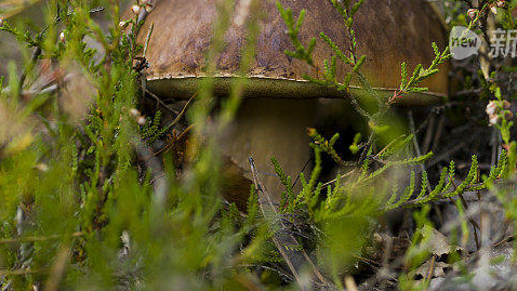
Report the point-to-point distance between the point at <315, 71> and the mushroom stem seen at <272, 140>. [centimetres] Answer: 5 centimeters
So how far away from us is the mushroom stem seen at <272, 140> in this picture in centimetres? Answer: 33 centimeters
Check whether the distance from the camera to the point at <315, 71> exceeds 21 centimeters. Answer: Yep
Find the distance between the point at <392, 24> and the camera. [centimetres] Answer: 32 centimeters
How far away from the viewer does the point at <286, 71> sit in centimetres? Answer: 29 centimeters
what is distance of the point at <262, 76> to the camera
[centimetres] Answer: 29 centimeters
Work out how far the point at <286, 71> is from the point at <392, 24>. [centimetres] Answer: 5 centimeters
